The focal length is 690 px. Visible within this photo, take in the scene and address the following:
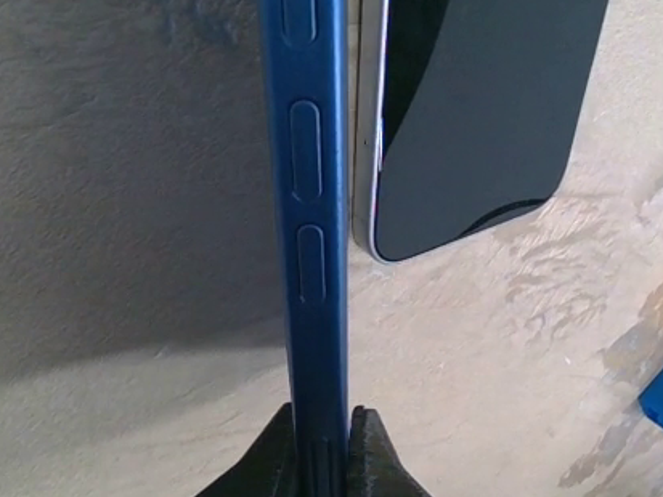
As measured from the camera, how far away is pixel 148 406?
160 mm

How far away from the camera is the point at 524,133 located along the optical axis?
0.586ft

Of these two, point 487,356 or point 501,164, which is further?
point 487,356

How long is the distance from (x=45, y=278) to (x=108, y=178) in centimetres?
2.2

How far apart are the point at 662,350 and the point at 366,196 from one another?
24.5 centimetres

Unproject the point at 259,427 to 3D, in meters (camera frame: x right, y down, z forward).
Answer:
(-0.019, 0.049, 0.185)

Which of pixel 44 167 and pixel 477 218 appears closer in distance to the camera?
pixel 44 167

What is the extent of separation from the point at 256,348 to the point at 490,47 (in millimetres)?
90

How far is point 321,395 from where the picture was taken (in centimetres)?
10.0

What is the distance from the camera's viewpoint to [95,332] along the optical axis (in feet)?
0.466

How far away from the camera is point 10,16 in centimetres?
10.9

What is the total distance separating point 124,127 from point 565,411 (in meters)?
0.244

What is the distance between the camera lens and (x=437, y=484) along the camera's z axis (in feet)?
0.862

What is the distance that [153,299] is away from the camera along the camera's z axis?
0.146 meters

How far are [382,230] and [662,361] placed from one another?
247 mm

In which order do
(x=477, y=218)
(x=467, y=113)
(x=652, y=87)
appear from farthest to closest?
(x=652, y=87) > (x=477, y=218) > (x=467, y=113)

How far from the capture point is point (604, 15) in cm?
17.3

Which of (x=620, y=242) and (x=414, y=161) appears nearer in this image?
(x=414, y=161)

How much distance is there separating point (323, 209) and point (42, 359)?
0.274ft

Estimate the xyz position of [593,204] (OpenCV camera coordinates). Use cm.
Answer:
(8.9, -1.5, 23.0)

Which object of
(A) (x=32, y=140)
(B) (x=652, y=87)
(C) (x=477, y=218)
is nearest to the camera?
(A) (x=32, y=140)

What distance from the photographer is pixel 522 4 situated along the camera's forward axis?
6.13 inches

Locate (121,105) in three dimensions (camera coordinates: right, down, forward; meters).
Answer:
(-0.036, -0.025, 0.124)
